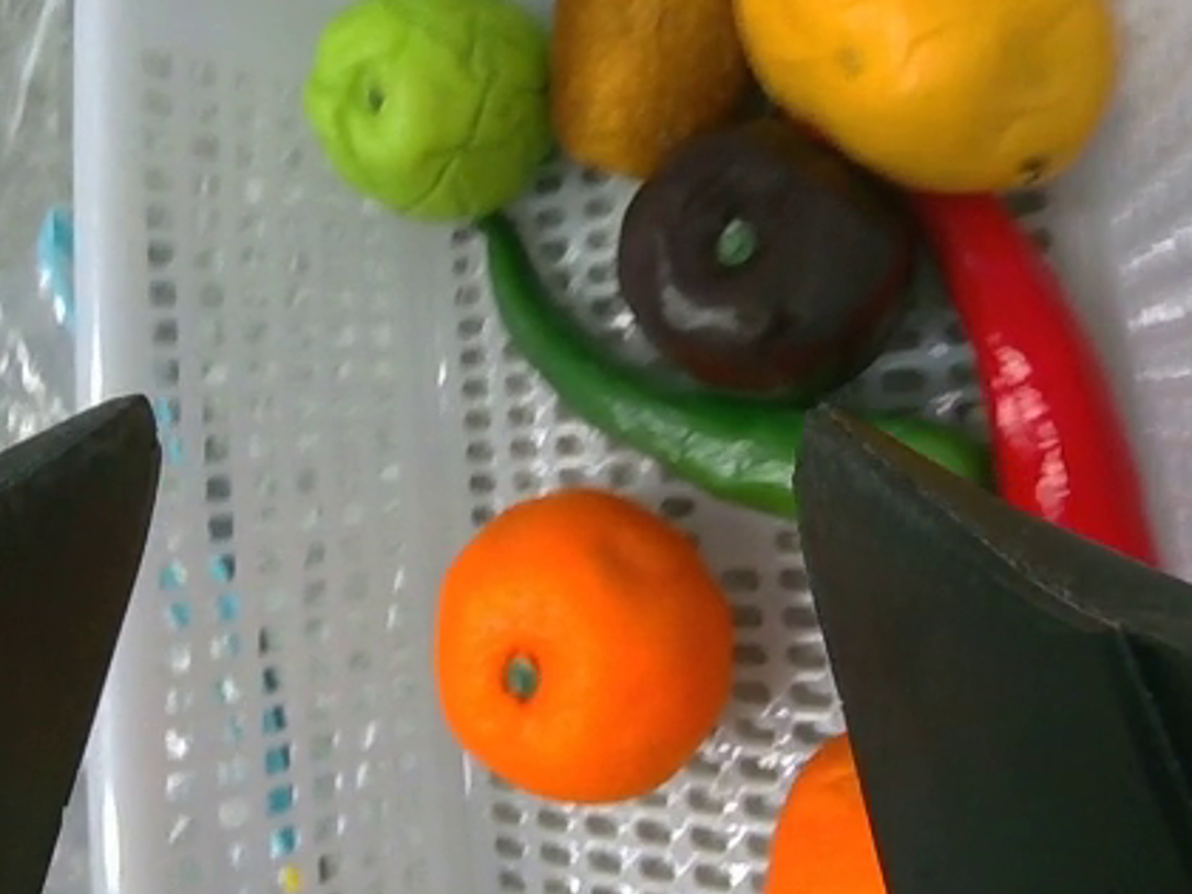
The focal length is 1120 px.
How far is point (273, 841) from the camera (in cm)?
29.2
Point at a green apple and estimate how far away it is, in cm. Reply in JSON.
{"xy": [424, 103], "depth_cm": 27.9}
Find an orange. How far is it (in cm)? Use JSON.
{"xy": [583, 620], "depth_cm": 25.1}
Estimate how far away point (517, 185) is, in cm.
30.8
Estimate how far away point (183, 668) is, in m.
0.281
